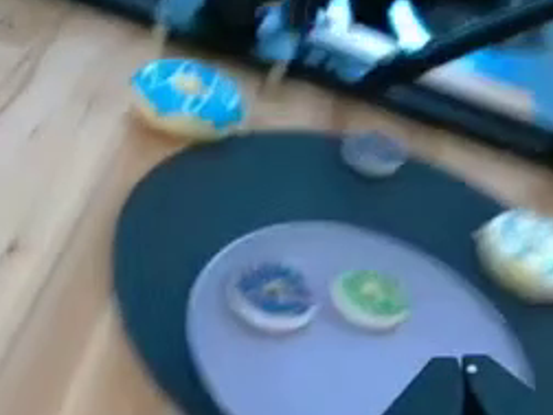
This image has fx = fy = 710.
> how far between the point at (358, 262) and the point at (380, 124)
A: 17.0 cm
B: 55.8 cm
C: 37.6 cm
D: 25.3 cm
D
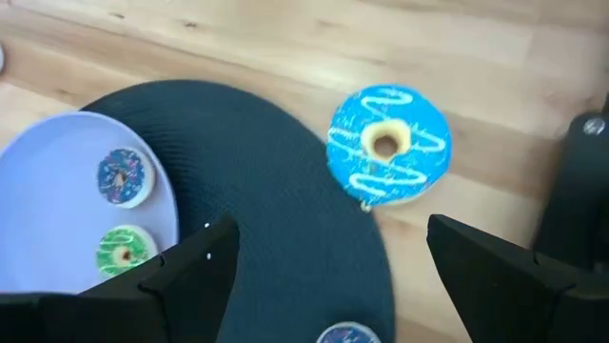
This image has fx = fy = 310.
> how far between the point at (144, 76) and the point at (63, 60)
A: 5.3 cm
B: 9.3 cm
B
